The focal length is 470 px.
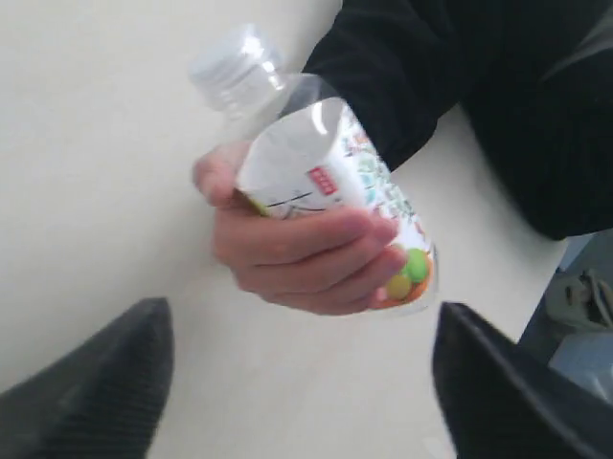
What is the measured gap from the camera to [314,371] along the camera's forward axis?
1.271 feet

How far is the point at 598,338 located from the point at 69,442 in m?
2.022

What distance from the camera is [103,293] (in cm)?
32.2

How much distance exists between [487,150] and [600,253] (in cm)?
151.4

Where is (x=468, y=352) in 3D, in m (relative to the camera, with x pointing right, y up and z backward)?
(0.034, -0.030, -0.099)

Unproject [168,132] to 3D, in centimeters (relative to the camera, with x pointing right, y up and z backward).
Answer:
(-10.9, 6.1, -37.8)

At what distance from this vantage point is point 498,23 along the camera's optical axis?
47.8 cm

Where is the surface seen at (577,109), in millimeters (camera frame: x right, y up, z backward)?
(306, 111, -536)

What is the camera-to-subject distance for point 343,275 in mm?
196

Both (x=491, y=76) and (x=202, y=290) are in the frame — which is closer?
(x=202, y=290)

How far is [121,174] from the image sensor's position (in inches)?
13.74

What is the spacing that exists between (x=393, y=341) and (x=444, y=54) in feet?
0.887

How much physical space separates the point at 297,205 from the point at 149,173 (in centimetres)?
20.3

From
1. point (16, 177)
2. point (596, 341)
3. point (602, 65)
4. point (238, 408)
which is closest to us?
point (16, 177)

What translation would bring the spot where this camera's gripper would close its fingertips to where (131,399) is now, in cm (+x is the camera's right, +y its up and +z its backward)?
(-3.6, -0.6, 2.6)

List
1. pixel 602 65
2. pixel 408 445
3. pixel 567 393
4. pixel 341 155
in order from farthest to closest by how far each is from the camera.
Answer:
pixel 602 65 > pixel 408 445 > pixel 341 155 > pixel 567 393

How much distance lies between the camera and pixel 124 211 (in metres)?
0.343

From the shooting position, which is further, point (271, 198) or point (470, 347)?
point (271, 198)

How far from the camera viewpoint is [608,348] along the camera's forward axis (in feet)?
5.452

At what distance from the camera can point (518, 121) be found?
21.83 inches

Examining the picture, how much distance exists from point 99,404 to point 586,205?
59.0cm

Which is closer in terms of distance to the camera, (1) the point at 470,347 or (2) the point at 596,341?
(1) the point at 470,347

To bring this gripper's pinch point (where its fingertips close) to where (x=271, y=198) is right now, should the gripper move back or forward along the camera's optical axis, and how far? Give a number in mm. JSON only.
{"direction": "forward", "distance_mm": 78}

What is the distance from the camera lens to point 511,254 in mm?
574

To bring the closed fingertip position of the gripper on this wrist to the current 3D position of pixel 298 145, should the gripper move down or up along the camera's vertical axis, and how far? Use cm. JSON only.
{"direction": "up", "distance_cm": 5.7}

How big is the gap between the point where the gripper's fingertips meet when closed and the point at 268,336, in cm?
26.7

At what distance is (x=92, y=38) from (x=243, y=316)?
0.802 ft
